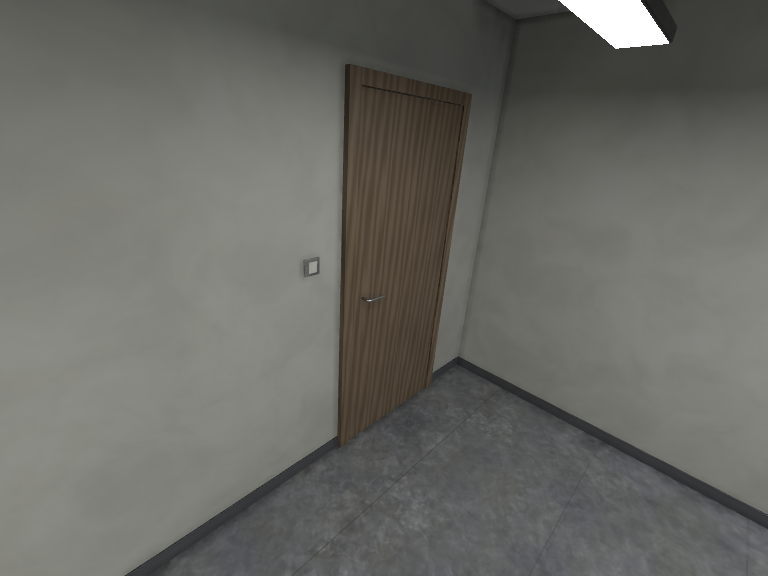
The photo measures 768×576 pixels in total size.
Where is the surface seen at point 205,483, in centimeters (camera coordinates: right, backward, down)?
(-81.6, -164.2, 89.3)

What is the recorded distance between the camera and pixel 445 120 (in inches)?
79.21

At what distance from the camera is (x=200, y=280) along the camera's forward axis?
4.372 ft

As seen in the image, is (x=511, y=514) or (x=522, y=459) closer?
(x=511, y=514)

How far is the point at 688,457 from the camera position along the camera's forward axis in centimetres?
214.5

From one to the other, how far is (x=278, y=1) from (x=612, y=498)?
2.880m

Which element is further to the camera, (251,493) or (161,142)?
(251,493)

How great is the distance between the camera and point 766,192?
1.675m

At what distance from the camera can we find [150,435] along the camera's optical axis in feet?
4.535

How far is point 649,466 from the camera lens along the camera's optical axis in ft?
7.538

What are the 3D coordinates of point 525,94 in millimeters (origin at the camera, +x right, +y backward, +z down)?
(904, -2297, -1237)

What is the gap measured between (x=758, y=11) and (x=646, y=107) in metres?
0.484

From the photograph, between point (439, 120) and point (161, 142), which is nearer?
point (161, 142)

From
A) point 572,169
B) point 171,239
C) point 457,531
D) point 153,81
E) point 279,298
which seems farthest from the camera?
point 572,169

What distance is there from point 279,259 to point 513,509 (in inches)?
71.42

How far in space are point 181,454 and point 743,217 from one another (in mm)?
2806

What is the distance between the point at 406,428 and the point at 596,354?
135.6 centimetres

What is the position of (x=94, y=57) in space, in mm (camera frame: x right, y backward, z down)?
(-762, -946, -607)

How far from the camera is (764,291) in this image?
5.762ft

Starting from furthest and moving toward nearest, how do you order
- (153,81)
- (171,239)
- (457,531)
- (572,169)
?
(572,169) > (457,531) > (171,239) > (153,81)

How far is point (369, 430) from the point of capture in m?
2.420

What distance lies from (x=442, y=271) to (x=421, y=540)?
1.549 m

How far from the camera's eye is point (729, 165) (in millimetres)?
1738
